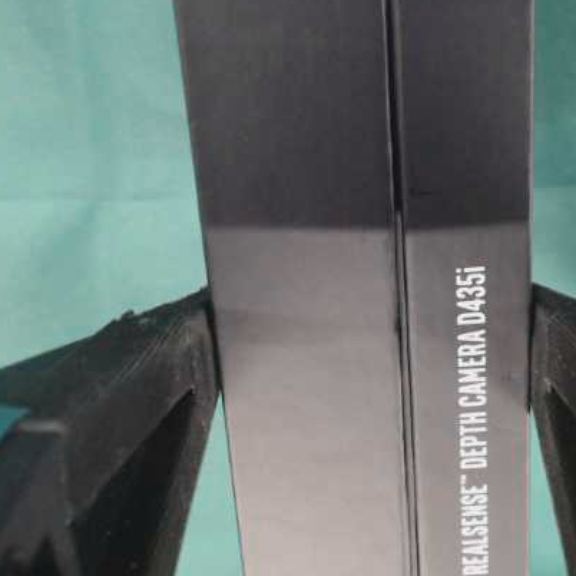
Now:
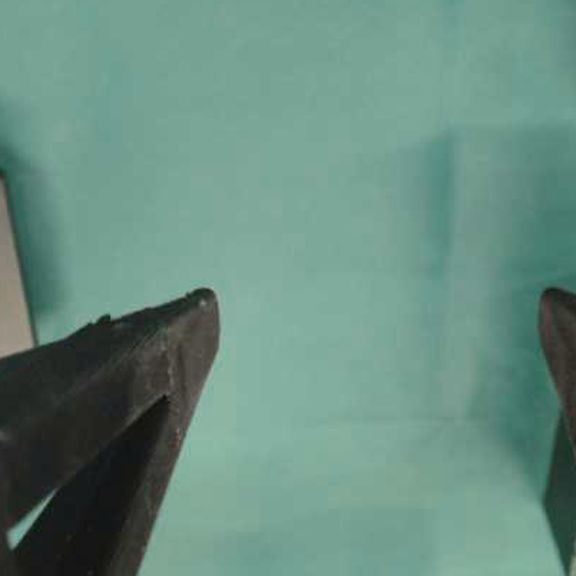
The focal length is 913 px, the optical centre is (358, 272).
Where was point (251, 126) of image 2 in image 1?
out of view
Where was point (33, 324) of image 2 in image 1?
out of view
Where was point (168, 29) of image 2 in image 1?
out of view
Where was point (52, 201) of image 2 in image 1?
out of view
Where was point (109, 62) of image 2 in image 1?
out of view
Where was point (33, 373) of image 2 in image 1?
on the gripper
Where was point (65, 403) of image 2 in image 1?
on the gripper
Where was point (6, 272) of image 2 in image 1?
out of view
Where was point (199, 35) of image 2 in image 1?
out of view
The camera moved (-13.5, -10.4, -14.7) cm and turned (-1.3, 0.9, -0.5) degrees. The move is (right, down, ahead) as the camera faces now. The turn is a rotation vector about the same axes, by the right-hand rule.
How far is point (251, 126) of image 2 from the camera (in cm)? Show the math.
Match in image 1: out of view, so can't triangulate
Estimated depth ≈ 37.6 cm
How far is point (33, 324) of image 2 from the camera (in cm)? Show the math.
Match in image 1: out of view, so can't triangulate
Estimated depth ≈ 39.9 cm
